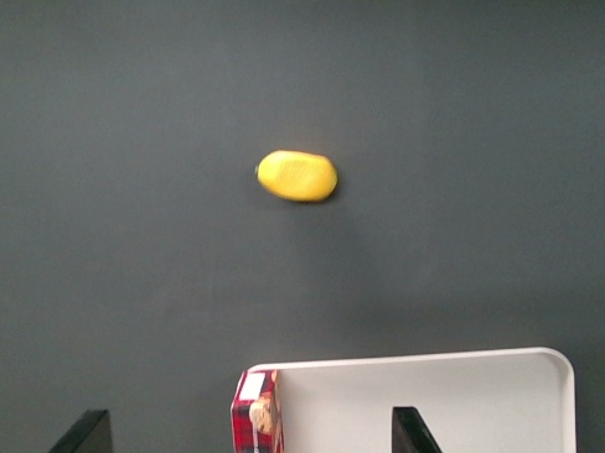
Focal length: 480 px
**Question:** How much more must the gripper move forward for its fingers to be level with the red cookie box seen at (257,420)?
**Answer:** 0.298 m more.

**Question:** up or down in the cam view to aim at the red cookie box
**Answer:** Down, as the camera sees it.

